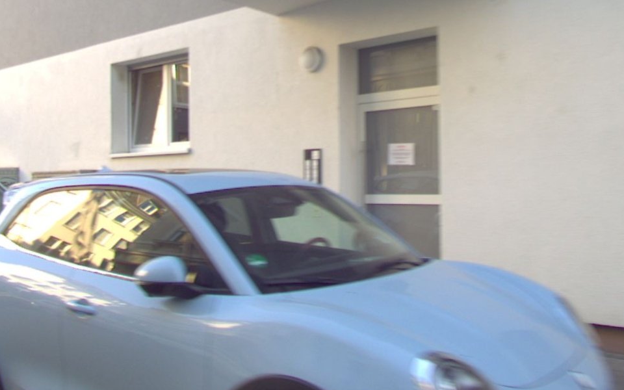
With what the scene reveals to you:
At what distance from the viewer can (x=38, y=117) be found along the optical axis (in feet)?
35.4

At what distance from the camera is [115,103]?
946cm

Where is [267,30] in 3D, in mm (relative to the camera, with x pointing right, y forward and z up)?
(-513, 7365, 1827)

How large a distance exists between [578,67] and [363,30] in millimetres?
2198

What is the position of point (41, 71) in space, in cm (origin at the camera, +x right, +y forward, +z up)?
(-448, 1067, 198)

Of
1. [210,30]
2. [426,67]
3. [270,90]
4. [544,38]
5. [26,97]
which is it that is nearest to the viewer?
[544,38]

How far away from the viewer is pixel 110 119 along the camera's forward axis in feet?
30.9

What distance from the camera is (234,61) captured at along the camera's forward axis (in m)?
7.72

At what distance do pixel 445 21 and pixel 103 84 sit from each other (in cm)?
560

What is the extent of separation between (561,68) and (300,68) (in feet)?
9.29

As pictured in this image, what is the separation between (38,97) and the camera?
10.7m

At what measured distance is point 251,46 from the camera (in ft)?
24.7

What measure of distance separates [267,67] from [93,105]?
358 centimetres

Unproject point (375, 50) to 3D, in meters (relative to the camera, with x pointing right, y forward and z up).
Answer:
(0.68, 6.92, 1.51)

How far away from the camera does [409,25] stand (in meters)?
6.15

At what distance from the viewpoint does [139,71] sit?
968cm

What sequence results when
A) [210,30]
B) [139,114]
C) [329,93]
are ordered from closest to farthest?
[329,93]
[210,30]
[139,114]

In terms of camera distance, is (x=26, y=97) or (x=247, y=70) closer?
(x=247, y=70)

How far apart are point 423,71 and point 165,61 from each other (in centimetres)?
418

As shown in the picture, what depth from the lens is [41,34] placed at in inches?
419

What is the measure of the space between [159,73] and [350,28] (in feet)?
12.1

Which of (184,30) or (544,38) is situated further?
(184,30)

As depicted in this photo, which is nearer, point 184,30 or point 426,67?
point 426,67
